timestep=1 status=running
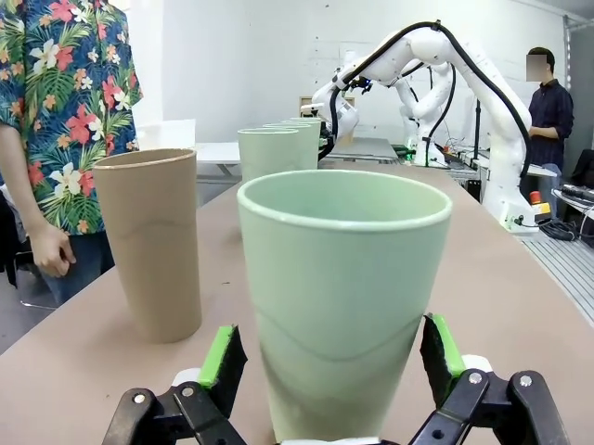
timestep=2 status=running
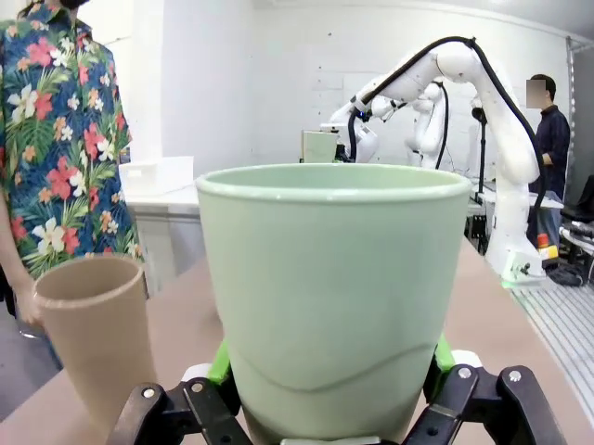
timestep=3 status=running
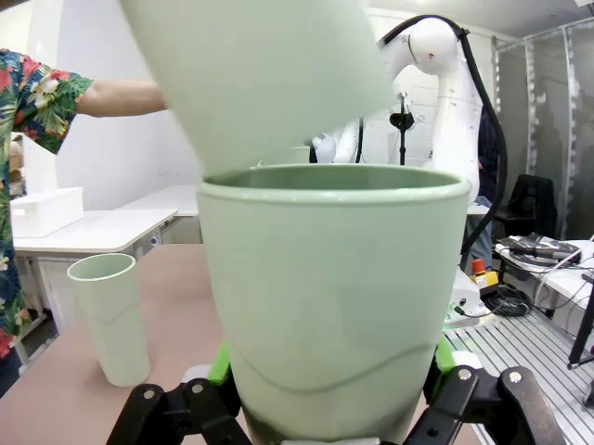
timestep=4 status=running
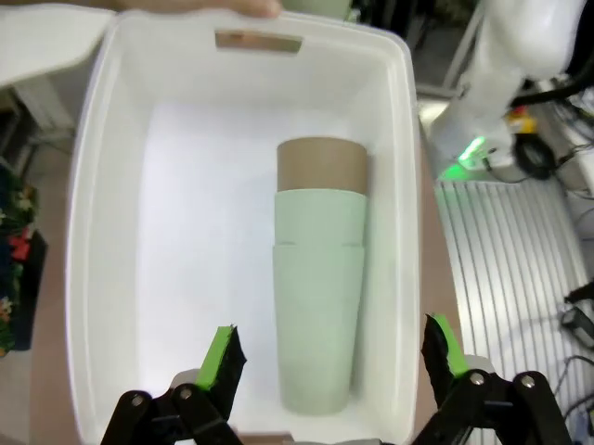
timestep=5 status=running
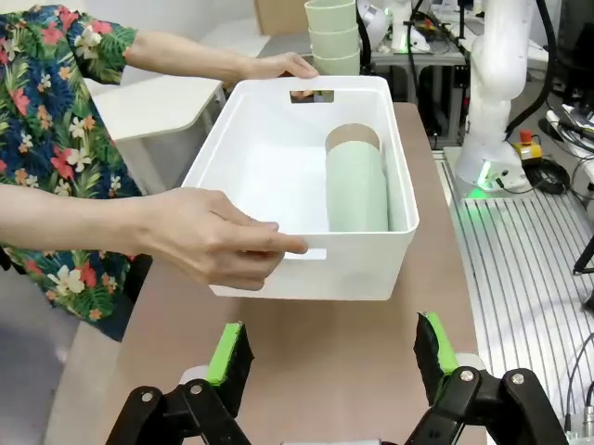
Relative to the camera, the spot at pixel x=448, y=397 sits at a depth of 82 millimetres.
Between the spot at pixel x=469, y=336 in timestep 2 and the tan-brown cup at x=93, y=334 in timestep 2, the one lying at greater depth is the spot at pixel x=469, y=336 in timestep 2.
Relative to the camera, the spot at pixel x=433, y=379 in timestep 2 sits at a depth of 102 millimetres.
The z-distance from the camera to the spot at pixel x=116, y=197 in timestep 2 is 731 millimetres.
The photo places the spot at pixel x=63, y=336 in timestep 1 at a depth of 263 millimetres.
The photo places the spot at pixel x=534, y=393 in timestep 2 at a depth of 72 millimetres.
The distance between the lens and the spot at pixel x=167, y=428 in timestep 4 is 87 millimetres.
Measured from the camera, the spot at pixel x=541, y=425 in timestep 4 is 61 millimetres away.
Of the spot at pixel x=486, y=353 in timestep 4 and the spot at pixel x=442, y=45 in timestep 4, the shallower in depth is the spot at pixel x=486, y=353 in timestep 4.
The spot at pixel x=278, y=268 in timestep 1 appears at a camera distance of 104 millimetres.
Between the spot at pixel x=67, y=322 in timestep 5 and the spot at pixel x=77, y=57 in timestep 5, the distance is 1784 millimetres.
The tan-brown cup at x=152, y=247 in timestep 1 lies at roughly 242 millimetres from the camera.
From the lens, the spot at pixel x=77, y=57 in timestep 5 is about 481 millimetres away.
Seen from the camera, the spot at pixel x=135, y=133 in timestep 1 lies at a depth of 782 millimetres.
